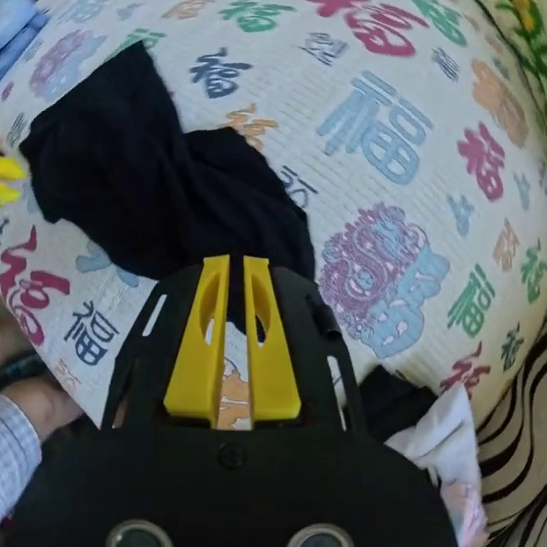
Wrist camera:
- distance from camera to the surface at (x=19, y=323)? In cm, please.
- 28.0cm
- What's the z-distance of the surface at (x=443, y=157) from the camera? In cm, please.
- 30.8cm
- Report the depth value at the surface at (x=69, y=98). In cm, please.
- 24.3cm
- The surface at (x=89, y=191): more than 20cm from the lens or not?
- yes
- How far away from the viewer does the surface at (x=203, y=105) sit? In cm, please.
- 27.8cm
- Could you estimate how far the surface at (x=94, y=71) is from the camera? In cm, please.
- 24.5cm
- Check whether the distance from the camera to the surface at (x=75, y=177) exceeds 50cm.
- no
